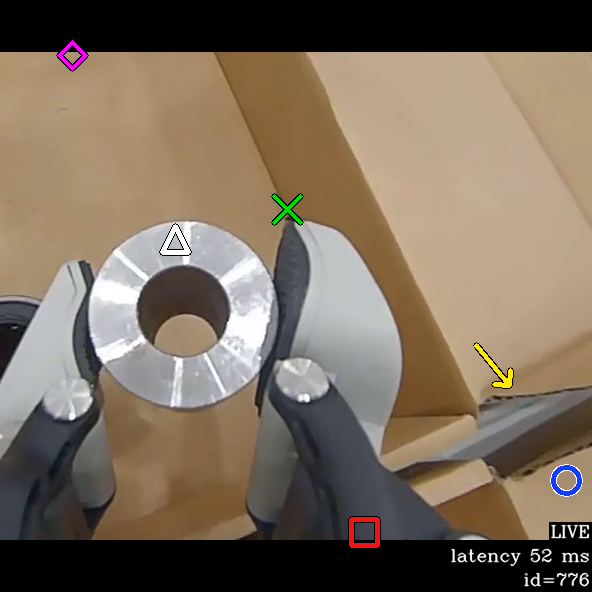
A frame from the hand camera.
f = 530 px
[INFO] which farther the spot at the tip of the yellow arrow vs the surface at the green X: the surface at the green X
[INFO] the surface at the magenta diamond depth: 258 mm
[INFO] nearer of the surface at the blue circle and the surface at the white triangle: the surface at the white triangle
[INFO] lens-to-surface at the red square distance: 71 mm
